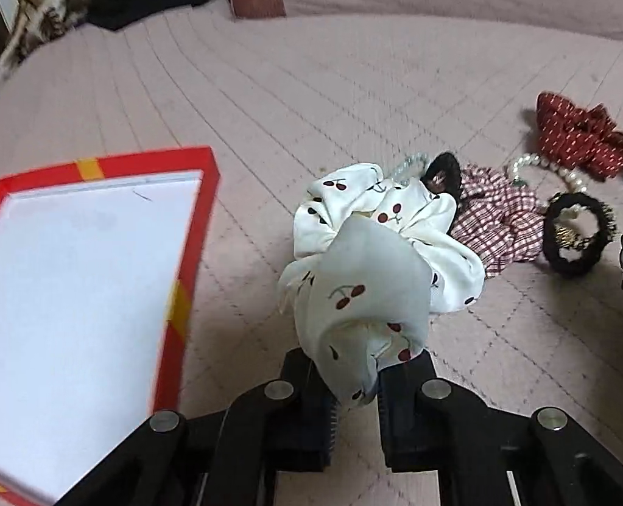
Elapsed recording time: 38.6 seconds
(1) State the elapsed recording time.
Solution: The elapsed recording time is 38.6 seconds.
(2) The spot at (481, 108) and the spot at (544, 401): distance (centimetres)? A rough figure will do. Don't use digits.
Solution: Twenty-six centimetres
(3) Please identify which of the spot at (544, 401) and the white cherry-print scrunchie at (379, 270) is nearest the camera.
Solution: The white cherry-print scrunchie at (379, 270)
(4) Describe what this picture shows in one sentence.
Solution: A black two-jawed gripper is at a white cherry-print scrunchie, with other hair accessories and a red-rimmed white tray on a quilted surface.
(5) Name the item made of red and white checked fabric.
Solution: It looks like a fabric scrunchie.
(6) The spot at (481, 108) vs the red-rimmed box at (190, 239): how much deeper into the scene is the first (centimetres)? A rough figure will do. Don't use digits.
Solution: Eight centimetres
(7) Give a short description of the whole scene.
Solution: A pale quilted cloth covers the surface, with a white tray or box edged in red and yellow on the left. Several hair accessories, including checked, dotted and black ones, lie to the right. In the middle, a black gripper has its jaws at a white scrunchie with a cherry print.
